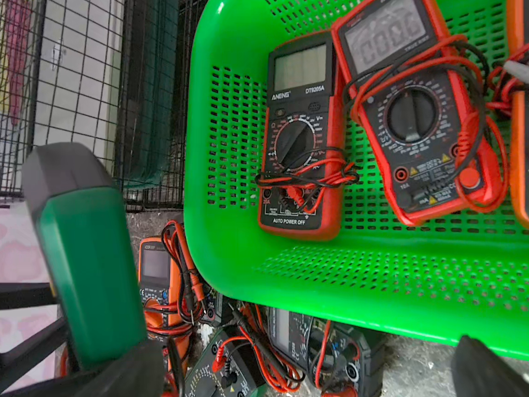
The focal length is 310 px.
the depth at the orange-framed multimeter at (305, 82), in centimeters? -> I'd say 29.6 centimetres.
Tell me the sideways offset of the orange-framed multimeter at (305, 82) relative to the end effector. Answer in centimeters. -> Close to 0.3 centimetres left.
Which one, up or down in the camera frame, makes the tool point straight at the orange-framed multimeter at (305, 82)? -> Go up.
